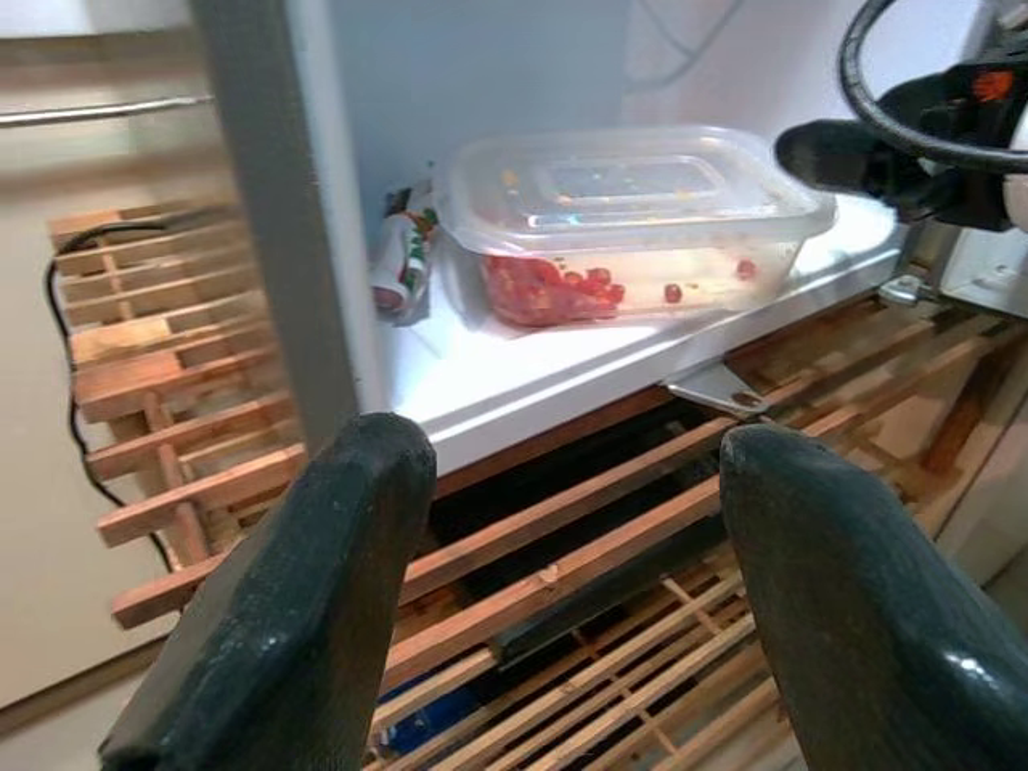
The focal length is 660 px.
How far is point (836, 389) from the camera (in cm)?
36.8
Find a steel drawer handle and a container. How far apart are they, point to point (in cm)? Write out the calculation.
Steel drawer handle: pixel (55, 113), depth ≈ 48.5 cm
Container: pixel (590, 225), depth ≈ 30.2 cm
Difference in the image plane ≈ 40.2 cm
Depth difference = 48.5 - 30.2 = 18.3 cm
Distance = sqrt(difference in the image plane^2 + depth difference^2) = sqrt(40.2^2 + 18.3^2) = 44.2 cm
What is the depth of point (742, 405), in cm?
34.3
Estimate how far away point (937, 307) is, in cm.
42.0
